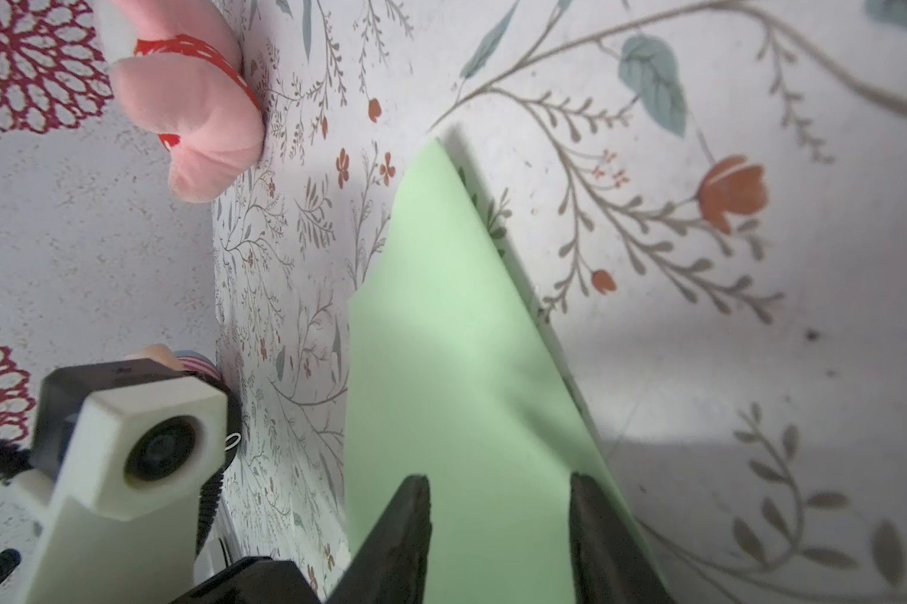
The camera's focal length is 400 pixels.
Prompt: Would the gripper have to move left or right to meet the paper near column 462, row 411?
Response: left

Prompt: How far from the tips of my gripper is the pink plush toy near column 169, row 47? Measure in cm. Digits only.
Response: 32.0

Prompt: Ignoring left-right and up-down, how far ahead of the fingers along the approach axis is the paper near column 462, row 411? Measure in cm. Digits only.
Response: 3.3

